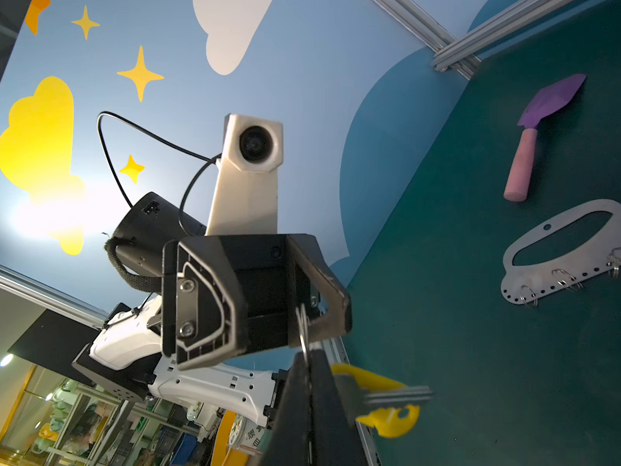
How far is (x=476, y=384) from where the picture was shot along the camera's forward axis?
326 millimetres

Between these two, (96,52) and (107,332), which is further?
(96,52)

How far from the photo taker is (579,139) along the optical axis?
13.16 inches

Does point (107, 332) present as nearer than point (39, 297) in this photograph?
Yes

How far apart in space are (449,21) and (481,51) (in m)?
0.101

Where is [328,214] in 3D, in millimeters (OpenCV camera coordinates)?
(50, -52, 718)

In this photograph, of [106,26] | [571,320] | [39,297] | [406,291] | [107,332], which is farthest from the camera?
[39,297]

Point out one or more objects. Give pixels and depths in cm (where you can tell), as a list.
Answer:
- purple trowel (522, 165): 36.3 cm
- keyring (565, 277)

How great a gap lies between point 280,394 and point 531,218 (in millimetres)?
431

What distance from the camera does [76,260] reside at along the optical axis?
65.5 centimetres

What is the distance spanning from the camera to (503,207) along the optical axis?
392 mm

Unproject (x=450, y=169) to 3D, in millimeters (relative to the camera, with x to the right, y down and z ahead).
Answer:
(294, -127, 549)

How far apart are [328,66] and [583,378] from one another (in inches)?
26.04

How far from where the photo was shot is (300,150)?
663 millimetres

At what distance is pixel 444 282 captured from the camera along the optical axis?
0.434m

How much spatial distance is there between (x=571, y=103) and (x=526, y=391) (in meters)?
0.365

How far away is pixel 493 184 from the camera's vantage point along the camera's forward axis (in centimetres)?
43.0

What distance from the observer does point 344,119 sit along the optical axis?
0.659m
